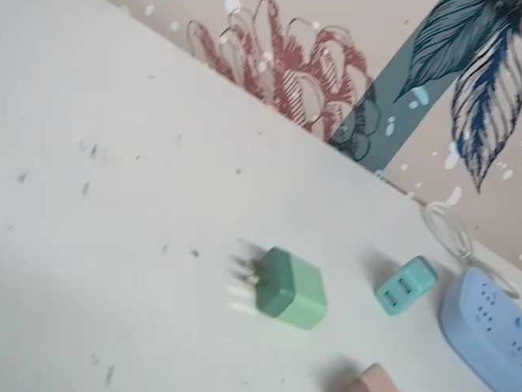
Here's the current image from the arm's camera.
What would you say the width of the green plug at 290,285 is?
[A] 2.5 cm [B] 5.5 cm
B
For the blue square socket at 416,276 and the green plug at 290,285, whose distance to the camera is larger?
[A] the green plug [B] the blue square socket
B
